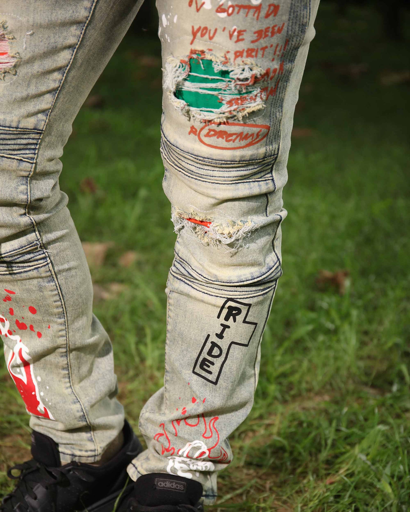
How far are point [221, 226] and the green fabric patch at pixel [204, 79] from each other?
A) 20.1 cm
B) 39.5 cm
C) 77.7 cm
A
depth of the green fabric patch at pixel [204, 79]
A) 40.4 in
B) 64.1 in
A
